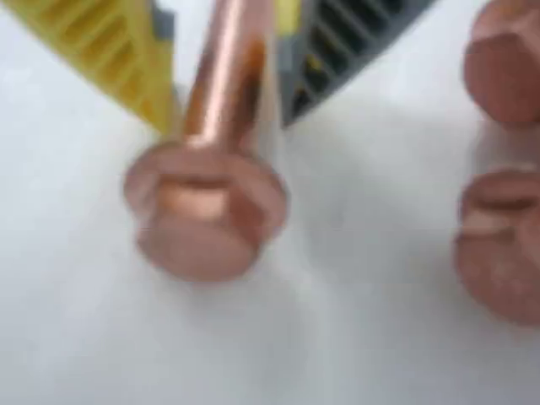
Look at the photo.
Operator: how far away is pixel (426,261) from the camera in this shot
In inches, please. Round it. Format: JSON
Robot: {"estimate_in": 5}
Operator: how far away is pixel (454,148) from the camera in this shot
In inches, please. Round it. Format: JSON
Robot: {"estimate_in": 5}
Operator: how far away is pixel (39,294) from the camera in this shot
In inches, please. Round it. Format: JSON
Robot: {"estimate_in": 5}
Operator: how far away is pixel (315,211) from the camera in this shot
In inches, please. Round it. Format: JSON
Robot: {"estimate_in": 5}
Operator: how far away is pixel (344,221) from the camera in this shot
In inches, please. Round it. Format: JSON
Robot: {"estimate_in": 5}
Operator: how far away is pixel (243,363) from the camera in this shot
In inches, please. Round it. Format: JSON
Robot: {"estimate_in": 6}
